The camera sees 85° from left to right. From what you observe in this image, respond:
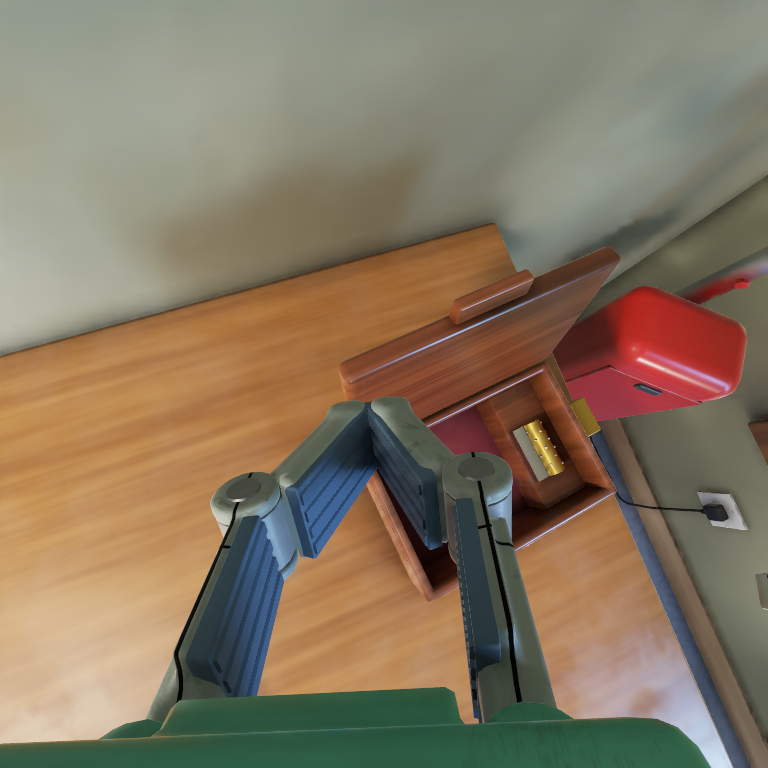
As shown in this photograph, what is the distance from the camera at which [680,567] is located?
114.0 centimetres

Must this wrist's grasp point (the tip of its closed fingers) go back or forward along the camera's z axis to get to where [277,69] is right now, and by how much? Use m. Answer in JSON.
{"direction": "forward", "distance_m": 0.095}

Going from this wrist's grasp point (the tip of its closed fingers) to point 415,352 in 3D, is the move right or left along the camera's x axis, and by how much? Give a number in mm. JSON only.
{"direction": "right", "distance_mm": 21}

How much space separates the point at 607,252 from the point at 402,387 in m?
0.15

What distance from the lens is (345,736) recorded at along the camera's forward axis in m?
0.04

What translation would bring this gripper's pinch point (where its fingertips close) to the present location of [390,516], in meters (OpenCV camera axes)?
(0.009, 0.087, 0.207)

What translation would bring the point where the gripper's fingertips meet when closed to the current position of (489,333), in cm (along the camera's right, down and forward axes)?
(6.8, -4.9, 13.0)

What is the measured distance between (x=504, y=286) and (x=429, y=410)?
0.433ft

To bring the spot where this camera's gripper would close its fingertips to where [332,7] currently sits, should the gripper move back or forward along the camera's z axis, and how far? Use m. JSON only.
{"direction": "forward", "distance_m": 0.075}

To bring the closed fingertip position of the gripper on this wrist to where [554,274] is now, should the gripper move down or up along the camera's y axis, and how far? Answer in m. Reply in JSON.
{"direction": "up", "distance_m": 0.084}

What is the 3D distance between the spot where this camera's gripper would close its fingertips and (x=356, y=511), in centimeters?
29.6

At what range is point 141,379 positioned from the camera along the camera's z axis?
15.80 inches

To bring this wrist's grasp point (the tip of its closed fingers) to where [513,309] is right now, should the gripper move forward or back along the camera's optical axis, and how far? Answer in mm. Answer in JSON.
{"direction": "forward", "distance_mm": 117}

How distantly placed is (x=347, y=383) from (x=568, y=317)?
17.9cm

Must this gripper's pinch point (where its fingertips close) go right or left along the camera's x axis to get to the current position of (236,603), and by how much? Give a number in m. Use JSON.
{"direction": "left", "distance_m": 0.021}

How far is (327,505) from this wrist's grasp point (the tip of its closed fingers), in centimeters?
2.6

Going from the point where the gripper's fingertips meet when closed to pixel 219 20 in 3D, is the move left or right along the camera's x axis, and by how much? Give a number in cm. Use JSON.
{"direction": "left", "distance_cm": 7.1}

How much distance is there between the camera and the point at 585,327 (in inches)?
28.84

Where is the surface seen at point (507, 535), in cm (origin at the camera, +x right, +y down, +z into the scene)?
(2.4, 3.0, 8.2)

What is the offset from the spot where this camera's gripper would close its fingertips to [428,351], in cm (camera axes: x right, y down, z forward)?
(2.9, -3.7, 10.9)
